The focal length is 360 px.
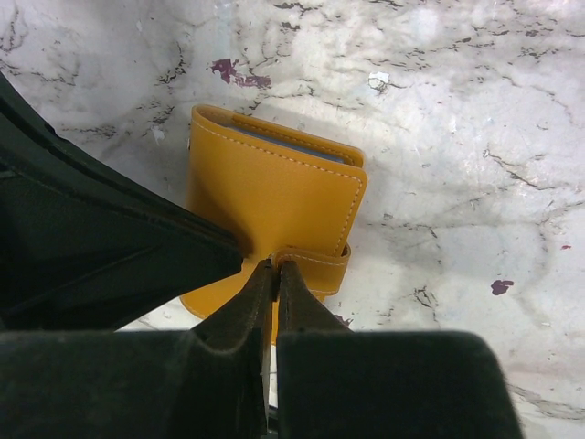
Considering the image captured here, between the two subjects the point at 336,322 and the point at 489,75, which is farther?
the point at 489,75

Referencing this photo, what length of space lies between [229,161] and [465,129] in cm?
9.1

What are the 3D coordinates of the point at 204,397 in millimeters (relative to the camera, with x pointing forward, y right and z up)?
(44, -11, -22)

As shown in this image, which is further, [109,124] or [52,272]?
[109,124]

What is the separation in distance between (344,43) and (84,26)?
0.11 meters

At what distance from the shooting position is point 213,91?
0.15 metres

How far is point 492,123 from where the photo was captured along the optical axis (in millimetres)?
131

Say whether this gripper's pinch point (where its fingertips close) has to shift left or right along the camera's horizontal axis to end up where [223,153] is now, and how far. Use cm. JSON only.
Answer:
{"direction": "left", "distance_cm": 2.2}

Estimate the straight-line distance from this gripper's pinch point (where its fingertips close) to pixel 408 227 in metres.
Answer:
0.06

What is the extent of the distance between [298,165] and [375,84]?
0.137 feet

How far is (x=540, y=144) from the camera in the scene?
0.13m

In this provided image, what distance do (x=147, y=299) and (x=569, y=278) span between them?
174 mm

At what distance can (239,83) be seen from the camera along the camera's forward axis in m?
0.15

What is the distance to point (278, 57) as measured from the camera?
0.452 feet

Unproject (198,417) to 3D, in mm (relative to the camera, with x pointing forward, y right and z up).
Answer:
(42, -11, -23)

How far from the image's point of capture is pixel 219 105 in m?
0.15

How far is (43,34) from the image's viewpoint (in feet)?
0.52

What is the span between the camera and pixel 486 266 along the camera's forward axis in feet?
0.52

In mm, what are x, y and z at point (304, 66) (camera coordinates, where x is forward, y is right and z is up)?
(137, 4, 60)

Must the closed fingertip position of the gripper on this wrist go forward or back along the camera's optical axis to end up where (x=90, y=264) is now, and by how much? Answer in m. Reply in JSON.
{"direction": "back", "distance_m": 0.028}

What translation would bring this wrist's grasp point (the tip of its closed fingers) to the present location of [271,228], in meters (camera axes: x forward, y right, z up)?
(0.001, -0.004, 0.017)

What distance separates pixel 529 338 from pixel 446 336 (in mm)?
174

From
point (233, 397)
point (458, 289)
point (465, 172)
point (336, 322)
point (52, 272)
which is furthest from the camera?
point (458, 289)

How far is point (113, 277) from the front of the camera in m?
0.13

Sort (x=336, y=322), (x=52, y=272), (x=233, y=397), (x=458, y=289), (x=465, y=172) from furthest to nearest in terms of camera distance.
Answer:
(x=458, y=289), (x=465, y=172), (x=52, y=272), (x=336, y=322), (x=233, y=397)

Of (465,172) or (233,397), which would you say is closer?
(233,397)

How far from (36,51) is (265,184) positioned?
0.13 meters
